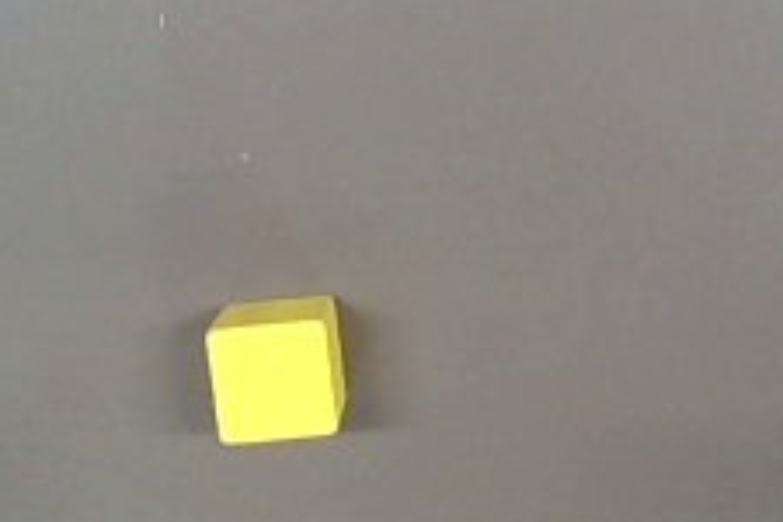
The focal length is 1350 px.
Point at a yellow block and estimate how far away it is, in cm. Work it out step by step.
Pixel: (273, 353)
Opposite edges: (209, 377), (344, 363)
Size in the image = sqrt((344 - 209)^2 + (377 - 363)^2) = 136 px
True size ≈ 5.5 cm
Distance from the camera = focal length * true size / size in the image = 1350 * 5.5 / 136 = 54.6 cm
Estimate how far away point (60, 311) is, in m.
0.597
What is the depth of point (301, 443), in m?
0.605
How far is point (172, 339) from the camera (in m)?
0.598
